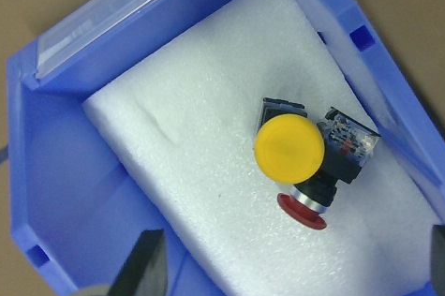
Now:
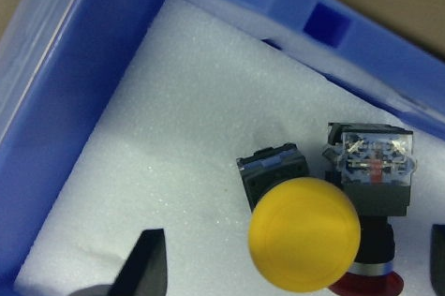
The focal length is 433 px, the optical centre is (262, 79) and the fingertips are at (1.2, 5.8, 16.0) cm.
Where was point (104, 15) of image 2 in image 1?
out of view
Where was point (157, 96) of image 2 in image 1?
[234, 32]
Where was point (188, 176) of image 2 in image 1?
[226, 92]
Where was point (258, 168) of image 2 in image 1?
[275, 105]
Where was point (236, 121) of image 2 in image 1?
[274, 73]
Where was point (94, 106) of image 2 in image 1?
[194, 17]
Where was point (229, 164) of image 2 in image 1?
[255, 98]
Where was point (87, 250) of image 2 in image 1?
[140, 104]
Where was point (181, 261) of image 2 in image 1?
[193, 143]
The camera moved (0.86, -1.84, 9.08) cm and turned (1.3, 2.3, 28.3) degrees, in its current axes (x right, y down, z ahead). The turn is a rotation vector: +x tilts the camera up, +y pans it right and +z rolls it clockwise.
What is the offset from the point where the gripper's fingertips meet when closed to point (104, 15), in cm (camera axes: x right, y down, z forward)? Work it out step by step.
Match in image 1: out of view, so can't triangulate
Depth ≈ 17.7 cm
Right of the camera = (x - centre x) × depth / focal length = (104 - 262) × 17.7 / 433 = -6.5 cm
Down from the camera = (y - centre y) × depth / focal length = (15 - 79) × 17.7 / 433 = -2.6 cm
From the fingertips = (right, down, depth) - fingertips = (-6.5, -2.6, 17.7) - (1.2, 5.8, 16.0) = (-7.7, -8.4, 1.7) cm
Would closing now pinch that exact spot? no
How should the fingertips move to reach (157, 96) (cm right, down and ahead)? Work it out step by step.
Match in image 1: (234, 32)
Lens distortion: small
Without the rotation = (234, 32) rotated by (-1.3, -2.3, -28.3) degrees = (201, 64)
Parallax in x = 201 - 157 = 44 px
Pixels from centre = 201 - 262 = -61 px
Depth = (focal length × move right - pixels from centre × move ahead) / parallax = (433 × 0.86 - (-61) × 9.08) / 44 = (372.38 - (-553.88)) / 44 = 926.26 / 44 = 21.1 cm
Right of the camera = (x - centre x) × depth / focal length = (157 - 262) × 21.1 / 433 = -5.1 cm
Down from the camera = (y - centre y) × depth / focal length = (96 - 79) × 21.1 / 433 = 0.8 cm
From the fingertips = (right, down, depth) - fingertips = (-5.1, 0.8, 21.1) - (1.2, 5.8, 16.0) = (-6.3, -5.0, 5.1) cm
Would closing now pinch that exact spot? no
